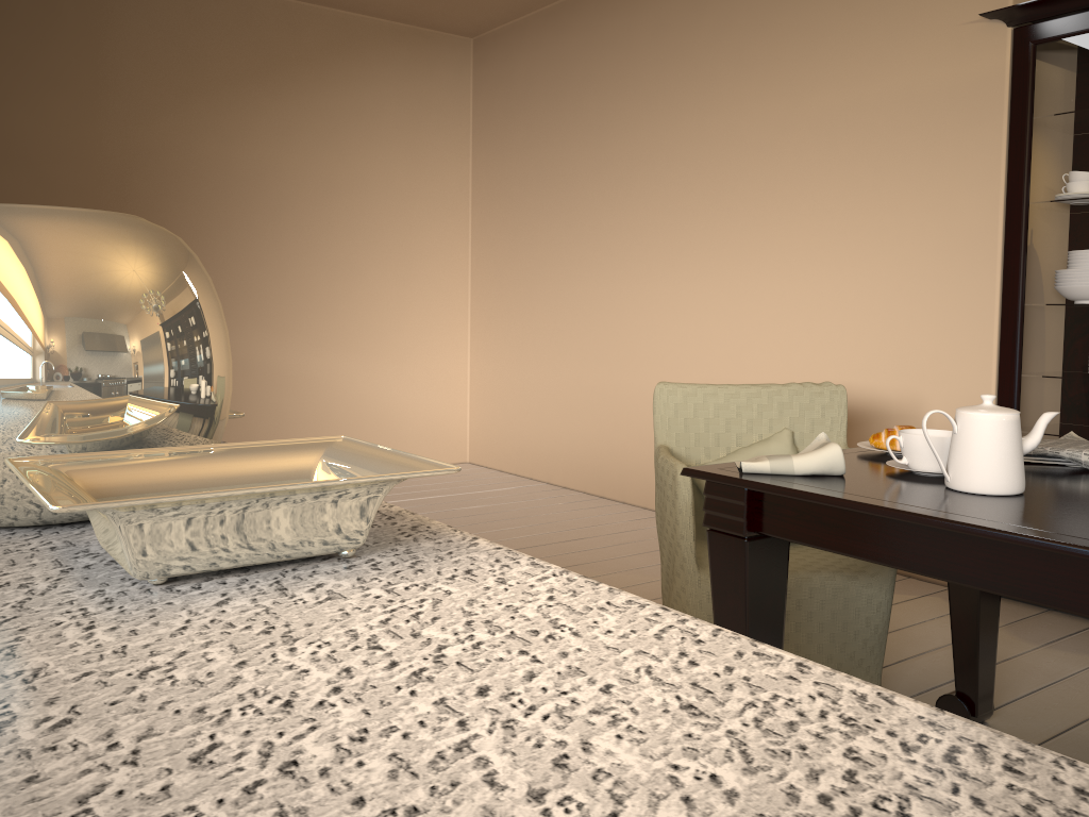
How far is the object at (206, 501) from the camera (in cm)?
50.6
